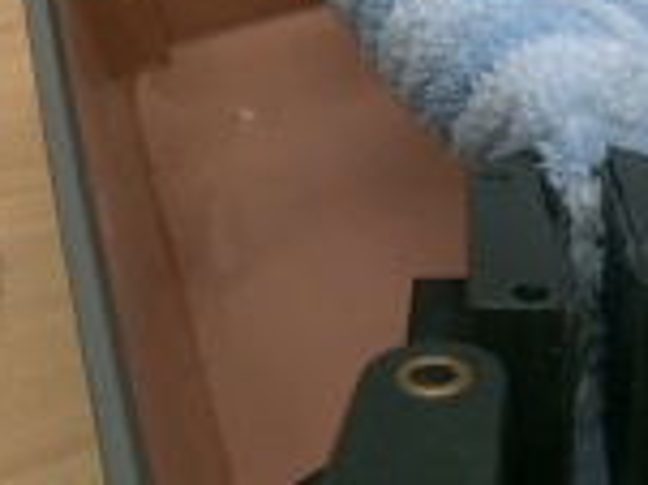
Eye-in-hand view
Along the camera's viewing axis, the spot at (165, 255) is 26.3 centimetres out.
The spot at (143, 79) has a depth from the camera of 30.6 centimetres.
In the comparison between the spot at (306, 27) and the spot at (57, 105), the closer to the camera is the spot at (57, 105).
The estimated depth of the spot at (641, 427) from the camera is 7.8 centimetres.
Along the camera's viewing axis, the spot at (637, 100) is 12.0 centimetres out.
The z-distance from the camera to the spot at (637, 435) is 7.9 centimetres.
The spot at (637, 100) and the spot at (641, 427) sit about 5.7 centimetres from each other.
